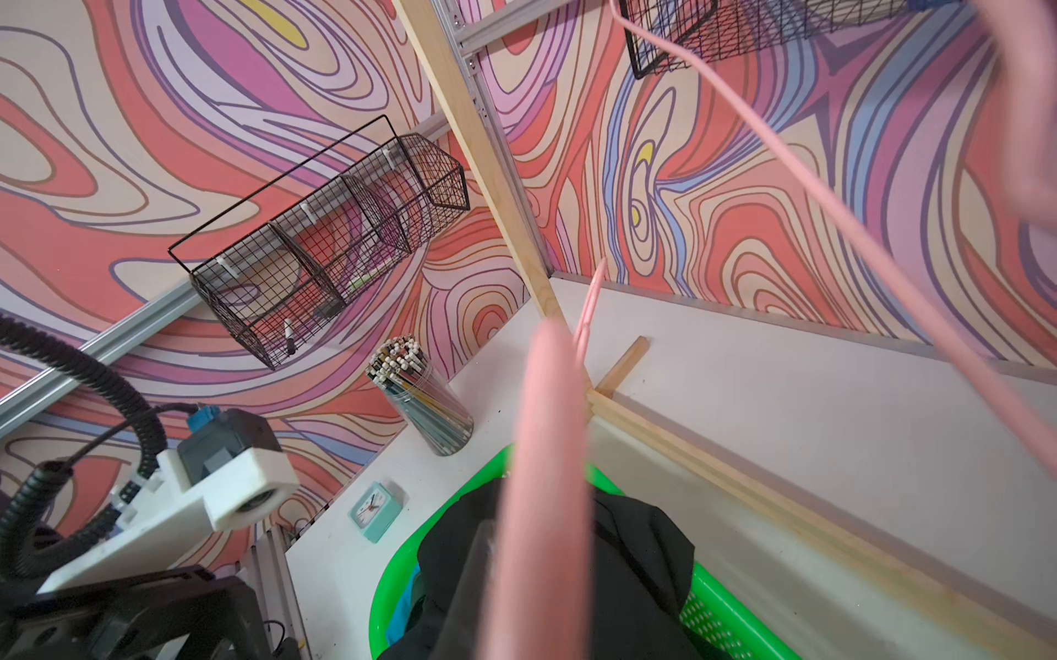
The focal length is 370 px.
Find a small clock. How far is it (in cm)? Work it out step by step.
Location: (375, 510)
Edges: (359, 498), (390, 524)
Span in pixels = √((390 − 359)² + (524 − 498)²) = 40 px
Physical span ≈ 6.5 cm
Distance = focal length × physical span ÷ span in pixels = 370 × 6.5 ÷ 40 = 60.1 cm
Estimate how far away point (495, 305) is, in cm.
85.6
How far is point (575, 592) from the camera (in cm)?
7.4
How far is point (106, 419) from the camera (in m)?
0.49
